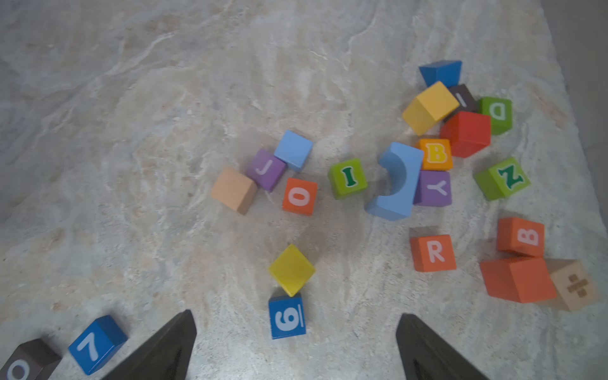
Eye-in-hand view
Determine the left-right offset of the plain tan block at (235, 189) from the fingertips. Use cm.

Left 5.4 cm

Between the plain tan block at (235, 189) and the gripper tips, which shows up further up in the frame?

The plain tan block at (235, 189)

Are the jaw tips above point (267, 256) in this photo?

No

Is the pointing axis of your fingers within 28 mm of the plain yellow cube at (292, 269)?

No

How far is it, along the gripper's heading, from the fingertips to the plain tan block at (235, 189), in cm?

Roughly 11.3 cm

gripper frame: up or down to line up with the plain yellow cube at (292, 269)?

Down

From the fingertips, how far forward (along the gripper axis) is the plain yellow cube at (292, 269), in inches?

Roughly 2.9 in

